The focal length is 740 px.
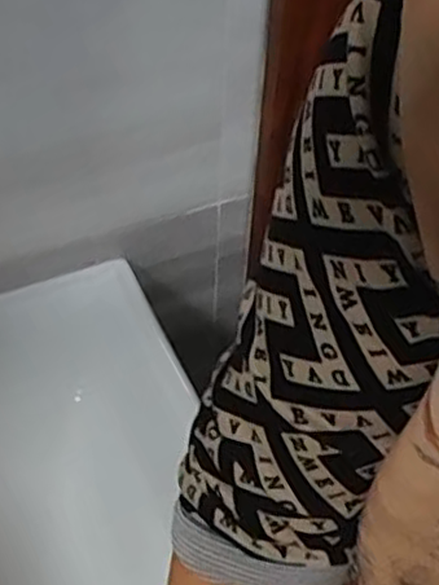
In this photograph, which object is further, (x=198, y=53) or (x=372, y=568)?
(x=198, y=53)

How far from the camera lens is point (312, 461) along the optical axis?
28.1cm

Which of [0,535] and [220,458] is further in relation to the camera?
[0,535]

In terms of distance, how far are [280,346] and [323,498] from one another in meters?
0.066

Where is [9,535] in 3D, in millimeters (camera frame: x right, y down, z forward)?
(-168, 194, 586)

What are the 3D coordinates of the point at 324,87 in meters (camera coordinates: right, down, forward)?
(0.033, -0.064, 0.233)

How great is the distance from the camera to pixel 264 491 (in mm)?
295

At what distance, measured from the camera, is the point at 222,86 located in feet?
1.872

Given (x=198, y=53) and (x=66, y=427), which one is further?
(x=66, y=427)

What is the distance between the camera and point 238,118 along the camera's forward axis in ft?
1.971

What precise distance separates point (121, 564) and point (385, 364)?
0.432 meters

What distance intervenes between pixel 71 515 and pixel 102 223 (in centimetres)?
24.4

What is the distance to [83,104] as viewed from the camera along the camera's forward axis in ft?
1.732

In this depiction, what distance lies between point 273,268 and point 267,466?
0.262ft

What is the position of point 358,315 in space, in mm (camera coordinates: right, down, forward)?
(45, 7, 243)

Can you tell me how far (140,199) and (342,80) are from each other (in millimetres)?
403

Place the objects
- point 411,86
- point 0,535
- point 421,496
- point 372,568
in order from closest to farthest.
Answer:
point 411,86 < point 421,496 < point 372,568 < point 0,535

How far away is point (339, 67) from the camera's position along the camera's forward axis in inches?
8.91

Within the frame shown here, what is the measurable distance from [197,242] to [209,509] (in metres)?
0.391

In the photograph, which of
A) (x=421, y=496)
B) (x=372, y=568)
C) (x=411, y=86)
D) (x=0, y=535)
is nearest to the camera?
(x=411, y=86)

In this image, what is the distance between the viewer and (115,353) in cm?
63.7

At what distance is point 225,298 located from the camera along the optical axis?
2.459 ft

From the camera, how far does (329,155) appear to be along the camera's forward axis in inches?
9.09
